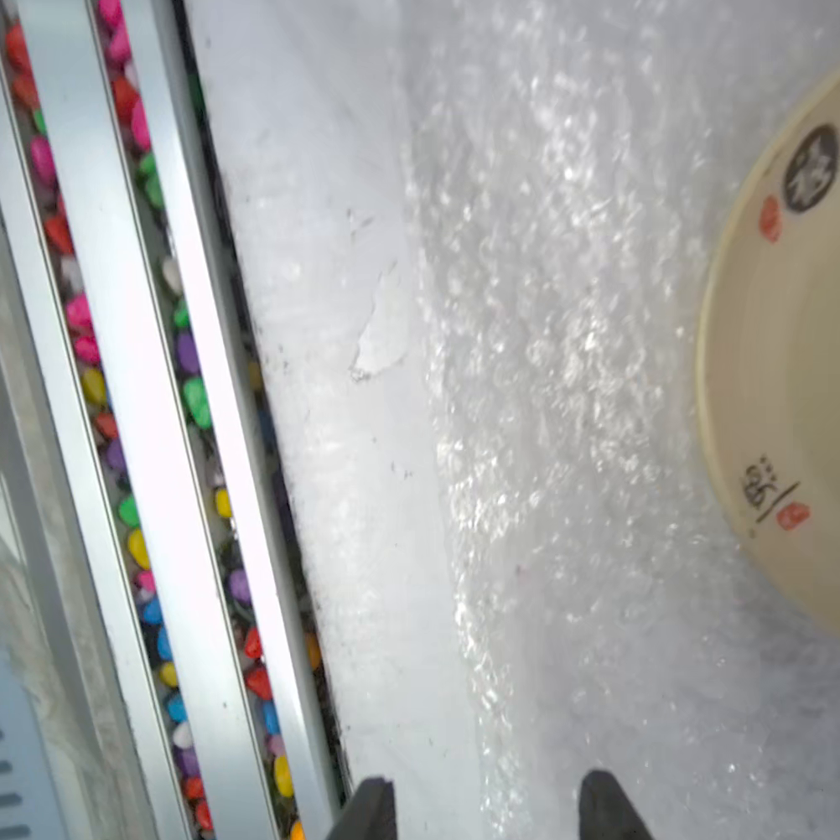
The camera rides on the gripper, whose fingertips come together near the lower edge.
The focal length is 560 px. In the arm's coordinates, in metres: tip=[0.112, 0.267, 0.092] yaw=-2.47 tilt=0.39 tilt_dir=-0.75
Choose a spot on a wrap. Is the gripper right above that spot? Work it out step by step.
Wrap: at (602, 515)
Where the gripper would land: (500, 641)
Offset right in the image ≈ 0.030 m
Offset up in the image ≈ 0.038 m
Image right, in the arm's axes = (cos(yaw), sin(yaw)) = (cos(-2.47), sin(-2.47)) = (-0.783, -0.622)
Image up, in the arm's axes = (-sin(yaw), cos(yaw)) = (0.622, -0.783)
Move = offset right × image right + offset up × image up = 0.030 × (-0.783, -0.622) + 0.038 × (0.622, -0.783) = (0.000, -0.048) m
New position = tip + move = (0.112, 0.267) + (0.000, -0.048) = (0.112, 0.219) m
Length of the move = √(0.000² + (-0.048)²) = 0.048 m
Lined up (within 0.02 m)? 0.048 ≥ 0.02, so no
